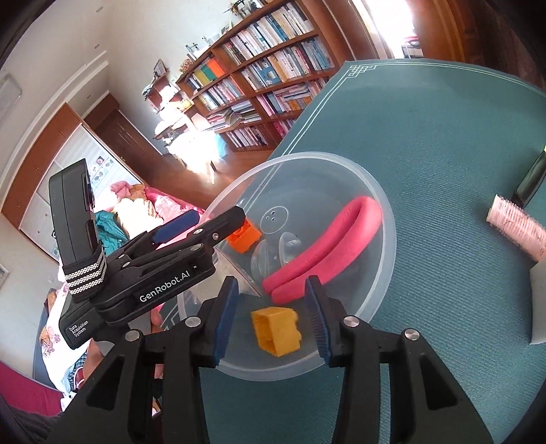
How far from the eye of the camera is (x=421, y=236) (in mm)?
137

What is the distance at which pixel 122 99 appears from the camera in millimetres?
3092

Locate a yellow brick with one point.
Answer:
(277,330)

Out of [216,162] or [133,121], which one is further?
[133,121]

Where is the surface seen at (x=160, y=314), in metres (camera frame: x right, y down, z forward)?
(-0.158, 0.126, 0.258)

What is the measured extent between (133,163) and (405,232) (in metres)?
5.20

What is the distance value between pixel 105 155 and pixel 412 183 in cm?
406.6

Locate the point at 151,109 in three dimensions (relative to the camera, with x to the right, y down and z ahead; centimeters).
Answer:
(-206.7, -206.8, 282.7)

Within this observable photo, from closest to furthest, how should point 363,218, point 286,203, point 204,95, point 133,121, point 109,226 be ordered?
point 363,218
point 286,203
point 109,226
point 204,95
point 133,121

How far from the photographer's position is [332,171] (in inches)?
7.50

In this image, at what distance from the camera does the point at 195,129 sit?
2.00 metres

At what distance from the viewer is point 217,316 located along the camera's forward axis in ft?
0.27

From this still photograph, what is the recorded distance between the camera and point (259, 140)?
1.88 m

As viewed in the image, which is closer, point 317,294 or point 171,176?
point 317,294

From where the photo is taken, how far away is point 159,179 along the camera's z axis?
11.866 feet

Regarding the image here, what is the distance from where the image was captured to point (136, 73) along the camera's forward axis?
2018 mm

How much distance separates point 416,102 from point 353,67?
26.5 centimetres

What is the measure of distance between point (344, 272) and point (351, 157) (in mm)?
145
